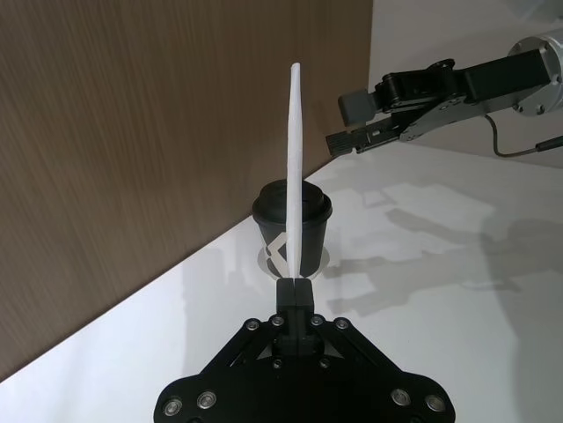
**Question:** Between point (x=268, y=110) and point (x=333, y=85), which is further from where the shot was taken?
**Answer:** point (x=333, y=85)

**Question:** How far away does point (x=166, y=263) sit from the point where this was shot? (Unit: centimeters) Just the number.
**Answer:** 46.0

**Question:** Check if point (x=248, y=73) is closer to camera than point (x=505, y=151).
**Answer:** Yes

